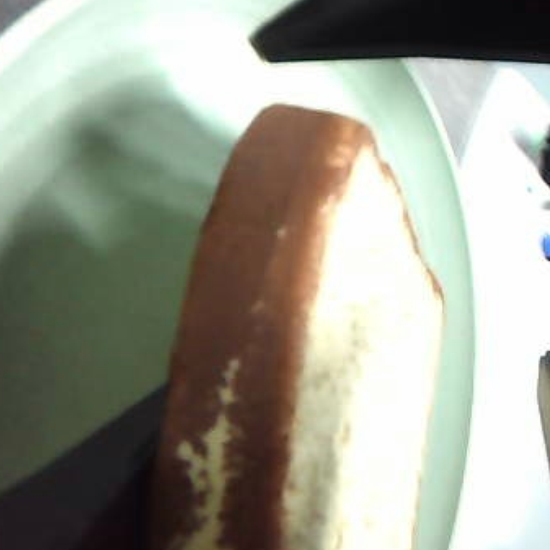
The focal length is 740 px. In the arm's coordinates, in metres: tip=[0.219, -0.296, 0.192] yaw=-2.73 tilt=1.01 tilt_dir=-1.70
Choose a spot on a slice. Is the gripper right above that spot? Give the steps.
Slice: pixel (353, 392)
Where the gripper would land: (387, 374)
Error right in the picture ≈ -0.019 m
Error up in the picture ≈ -0.008 m
Picture right, in the arm's axes = (cos(yaw), sin(yaw)) = (cos(-2.73), sin(-2.73)) = (-0.916, -0.400)
Picture up, in the arm's axes = (-sin(yaw), cos(yaw)) = (0.400, -0.916)
Move = error right × picture right + error up × picture up = -0.019 × (-0.916, -0.400) + (-0.008) × (0.400, -0.916) = (0.014, 0.015) m
Goal = tip + move = (0.219, -0.296) + (0.014, 0.015) = (0.233, -0.281) m
Distance to move = √(0.014² + 0.015²) = 0.021 m
Lined up (within 0.02 m)? 0.021 ≥ 0.02, so no
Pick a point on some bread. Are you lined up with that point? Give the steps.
Bread: pixel (302, 358)
Where the gripper would land: (387, 374)
Error right in the picture ≈ -0.032 m
Error up in the picture ≈ -0.007 m (as if seen from straight overhead; perspective puts the point's pixel above the landing spot)
Picture right, in the arm's axes = (cos(yaw), sin(yaw)) = (cos(-2.73), sin(-2.73)) = (-0.916, -0.400)
Picture up, in the arm's axes = (-sin(yaw), cos(yaw)) = (0.400, -0.916)
Move = error right × picture right + error up × picture up = -0.032 × (-0.916, -0.400) + (-0.007) × (0.400, -0.916) = (0.027, 0.019) m
Goal = tip + move = (0.219, -0.296) + (0.027, 0.019) = (0.246, -0.277) m
Distance to move = √(0.027² + 0.019²) = 0.033 m
Lined up (within 0.02 m)? 0.033 ≥ 0.02, so no
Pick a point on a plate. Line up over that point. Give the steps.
Plate: pixel (41, 212)
Where the gripper would land: (387, 374)
Error right in the picture ≈ -0.049 m
Error up in the picture ≈ 0.031 m
Picture right, in the arm's axes = (cos(yaw), sin(yaw)) = (cos(-2.73), sin(-2.73)) = (-0.916, -0.400)
Picture up, in the arm's axes = (-sin(yaw), cos(yaw)) = (0.400, -0.916)
Move = error right × picture right + error up × picture up = -0.049 × (-0.916, -0.400) + 0.031 × (0.400, -0.916) = (0.057, -0.009) m
Goal = tip + move = (0.219, -0.296) + (0.057, -0.009) = (0.276, -0.305) m
Distance to move = √(0.057² + (-0.009)²) = 0.058 m
Lined up already (within 0.02 m)? 0.058 ≥ 0.02, so no
